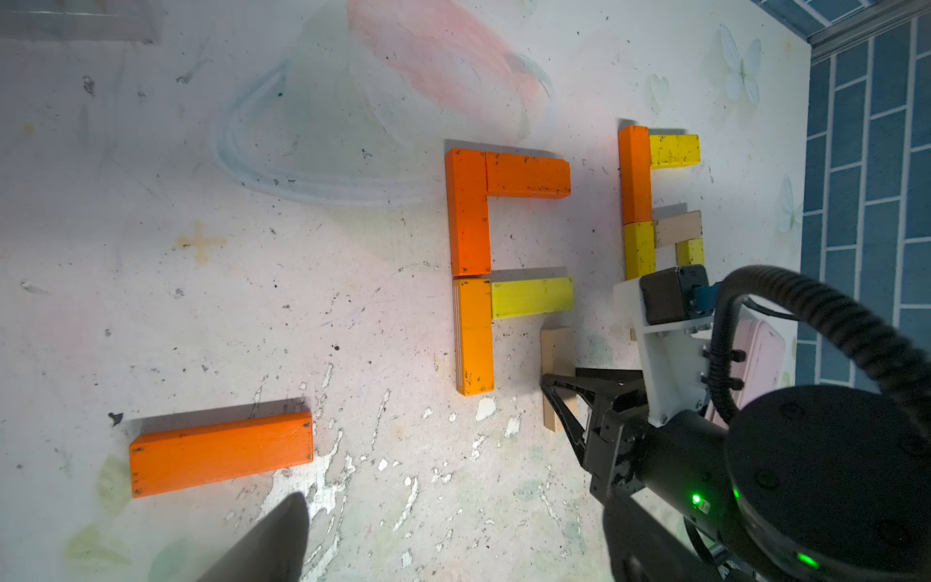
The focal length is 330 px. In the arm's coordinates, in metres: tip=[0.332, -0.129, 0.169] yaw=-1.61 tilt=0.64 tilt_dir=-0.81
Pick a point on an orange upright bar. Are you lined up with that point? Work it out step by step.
Orange upright bar: at (468, 211)
Going straight down, the gripper lands at: (355, 381)
Offset right in the image: about 0.081 m
Offset up in the image: about 0.117 m
Image right, in the arm's axes = (cos(yaw), sin(yaw)) = (cos(-1.61), sin(-1.61)) = (-0.039, -0.999)
Image up, in the arm's axes = (-sin(yaw), cos(yaw)) = (0.999, -0.039)
Move = offset right * image right + offset up * image up = 0.081 * (-0.039, -0.999) + 0.117 * (0.999, -0.039) = (0.114, -0.085) m
Target = tip + move = (0.332, -0.129) + (0.114, -0.085) = (0.446, -0.214) m
Distance to move = sqrt(0.114^2 + (-0.085)^2) = 0.142 m
Lined up (within 0.02 m)? 0.142 >= 0.02, so no
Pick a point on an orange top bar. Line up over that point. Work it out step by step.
Orange top bar: at (528, 175)
Going straight down, the gripper lands at: (355, 381)
Offset right in the image: about 0.137 m
Offset up in the image: about 0.150 m
Image right, in the arm's axes = (cos(yaw), sin(yaw)) = (cos(-1.61), sin(-1.61)) = (-0.039, -0.999)
Image up, in the arm's axes = (-sin(yaw), cos(yaw)) = (0.999, -0.039)
Move = offset right * image right + offset up * image up = 0.137 * (-0.039, -0.999) + 0.150 * (0.999, -0.039) = (0.145, -0.143) m
Target = tip + move = (0.332, -0.129) + (0.145, -0.143) = (0.477, -0.272) m
Distance to move = sqrt(0.145^2 + (-0.143)^2) = 0.204 m
Lined up already (within 0.02 m)? 0.204 >= 0.02, so no
